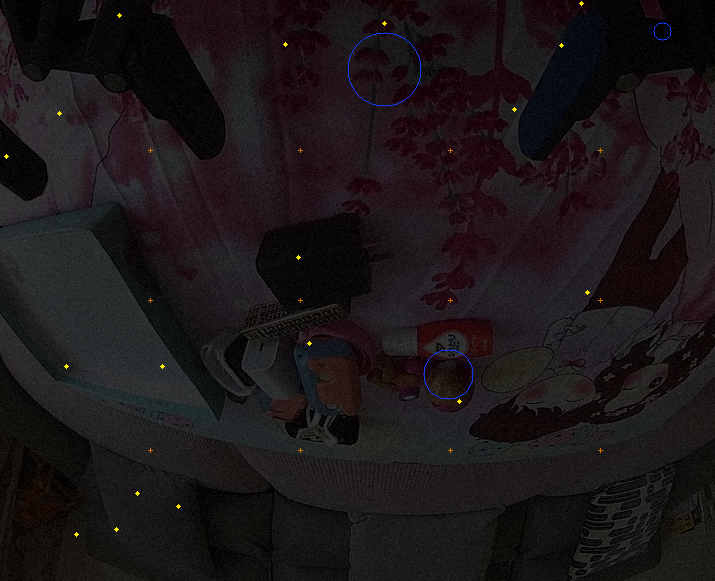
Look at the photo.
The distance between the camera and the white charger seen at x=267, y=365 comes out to 0.226 meters.
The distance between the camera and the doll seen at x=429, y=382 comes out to 0.248 meters.
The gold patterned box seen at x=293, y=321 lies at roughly 0.214 meters from the camera.
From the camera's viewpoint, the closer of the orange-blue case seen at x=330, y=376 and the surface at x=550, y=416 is the orange-blue case seen at x=330, y=376.
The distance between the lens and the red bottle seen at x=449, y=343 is 0.220 meters.
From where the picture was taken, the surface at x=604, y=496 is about 0.712 meters away.
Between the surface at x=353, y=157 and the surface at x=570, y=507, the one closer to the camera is the surface at x=353, y=157.
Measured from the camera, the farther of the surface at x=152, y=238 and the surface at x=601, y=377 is the surface at x=601, y=377.
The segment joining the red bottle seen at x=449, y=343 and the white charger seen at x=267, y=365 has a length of 0.121 meters.
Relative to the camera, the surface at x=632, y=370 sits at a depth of 0.264 meters.
